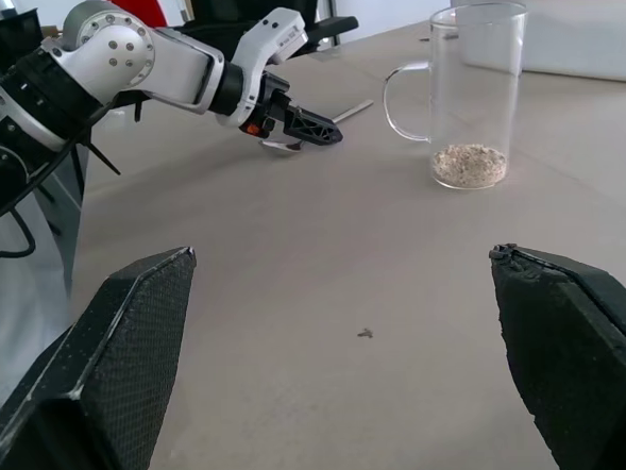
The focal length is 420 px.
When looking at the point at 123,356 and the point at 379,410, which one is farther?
the point at 379,410

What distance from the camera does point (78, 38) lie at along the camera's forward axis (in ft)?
0.92

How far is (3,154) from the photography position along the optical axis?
27.1cm

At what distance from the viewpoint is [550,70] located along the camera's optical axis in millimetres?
452

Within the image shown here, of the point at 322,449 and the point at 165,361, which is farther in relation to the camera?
the point at 322,449

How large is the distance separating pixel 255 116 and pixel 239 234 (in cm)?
11.8

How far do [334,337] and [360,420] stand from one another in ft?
0.16

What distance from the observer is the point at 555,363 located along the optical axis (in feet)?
0.24

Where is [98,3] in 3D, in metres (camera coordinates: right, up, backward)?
(-0.153, 0.165, -0.289)

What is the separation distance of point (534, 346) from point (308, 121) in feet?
1.09

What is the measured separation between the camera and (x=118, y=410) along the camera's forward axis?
0.201 feet

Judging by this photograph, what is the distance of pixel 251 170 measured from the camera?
395 millimetres

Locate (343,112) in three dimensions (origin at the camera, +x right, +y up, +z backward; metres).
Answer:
(0.033, 0.135, -0.459)

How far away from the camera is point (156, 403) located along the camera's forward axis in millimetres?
73

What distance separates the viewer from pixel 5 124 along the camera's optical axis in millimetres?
274

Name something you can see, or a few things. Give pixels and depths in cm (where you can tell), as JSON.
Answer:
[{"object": "glass mug", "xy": [472, 91]}, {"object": "little oatmeal", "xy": [469, 164], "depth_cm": 30.5}]

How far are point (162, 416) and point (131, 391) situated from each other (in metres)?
0.01

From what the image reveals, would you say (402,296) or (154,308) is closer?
(154,308)
